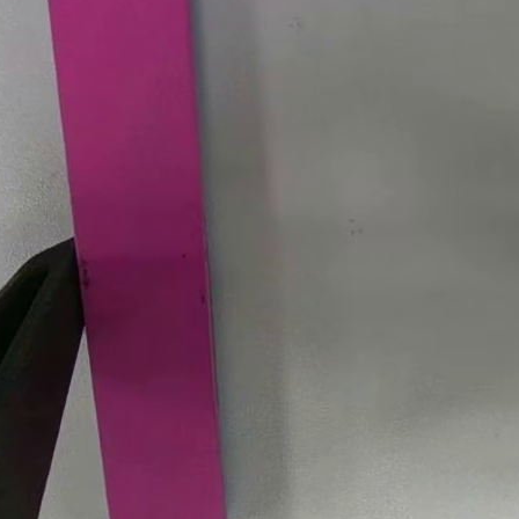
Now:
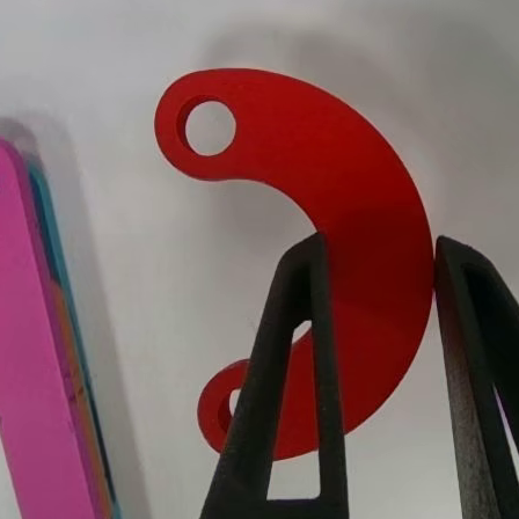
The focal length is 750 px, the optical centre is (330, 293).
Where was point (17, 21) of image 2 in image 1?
out of view
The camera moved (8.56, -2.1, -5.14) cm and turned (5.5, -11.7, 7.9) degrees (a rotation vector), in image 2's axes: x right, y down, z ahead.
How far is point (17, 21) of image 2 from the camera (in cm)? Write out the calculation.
Match in image 1: out of view, so can't triangulate
Depth by eye ≈ 16.0 cm
